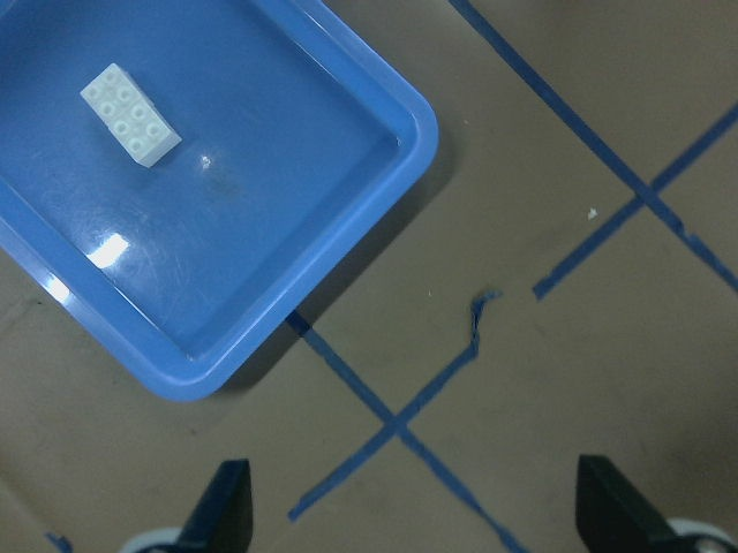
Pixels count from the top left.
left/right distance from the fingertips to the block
left 7.4 inches
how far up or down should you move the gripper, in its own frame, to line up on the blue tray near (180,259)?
up 1.9 inches
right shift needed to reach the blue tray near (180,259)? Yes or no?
no
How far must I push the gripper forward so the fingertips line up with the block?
8.7 inches
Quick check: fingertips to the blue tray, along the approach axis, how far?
9.0 inches
